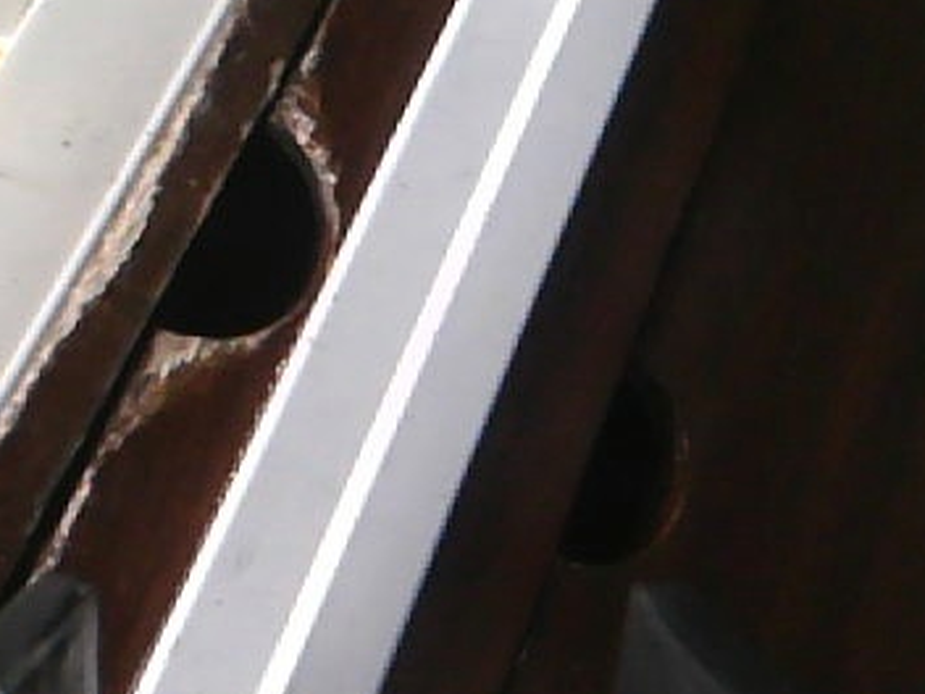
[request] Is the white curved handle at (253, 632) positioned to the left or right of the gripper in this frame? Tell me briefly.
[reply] Relative to my fingers, the white curved handle at (253, 632) is on my left.
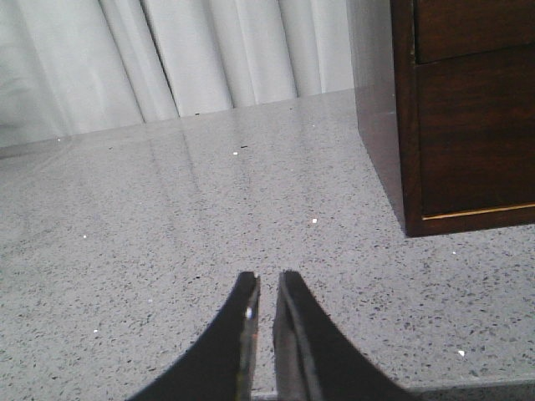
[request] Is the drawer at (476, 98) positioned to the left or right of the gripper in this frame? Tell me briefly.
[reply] Relative to my fingers, the drawer at (476, 98) is on my right.
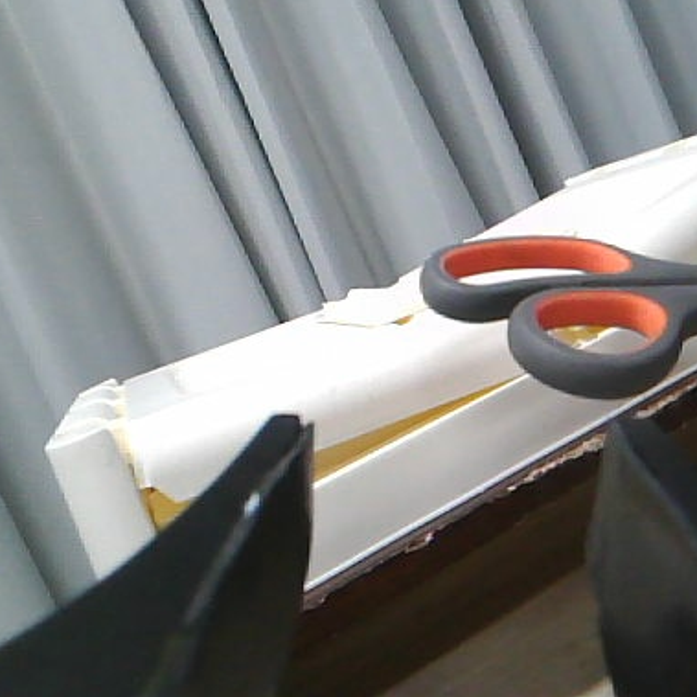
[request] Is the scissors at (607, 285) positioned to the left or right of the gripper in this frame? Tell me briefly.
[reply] Relative to my fingers, the scissors at (607, 285) is on my right.
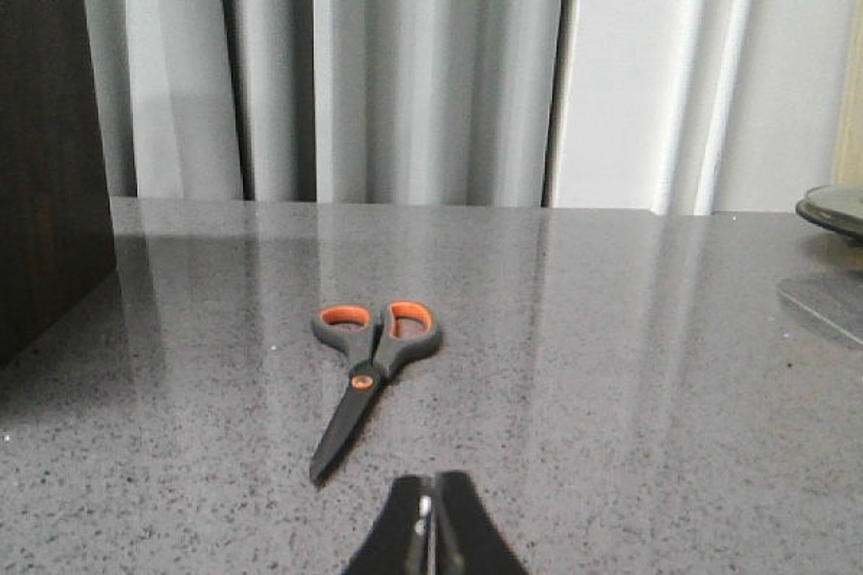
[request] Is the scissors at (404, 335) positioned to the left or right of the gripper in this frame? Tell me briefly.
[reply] Relative to my fingers, the scissors at (404, 335) is on my left.
